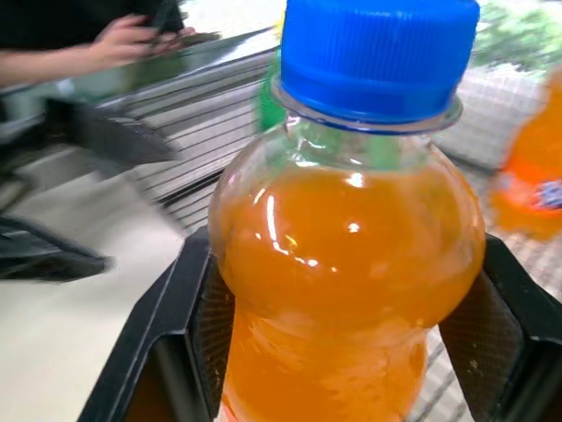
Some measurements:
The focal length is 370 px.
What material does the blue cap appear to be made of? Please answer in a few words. Ribbed, opaque plastic
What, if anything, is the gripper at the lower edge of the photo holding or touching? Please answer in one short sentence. The gripper is holding a clear bottle of orange liquid with a blue cap.
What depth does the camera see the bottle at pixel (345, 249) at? Approx. 6.1 cm.
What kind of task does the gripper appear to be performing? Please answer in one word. Grasping
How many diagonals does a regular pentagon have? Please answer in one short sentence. A regular pentagon has five diagonals.
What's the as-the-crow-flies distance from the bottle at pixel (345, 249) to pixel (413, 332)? Approx. 2.2 cm.
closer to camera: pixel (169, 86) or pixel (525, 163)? Pixel (525, 163).
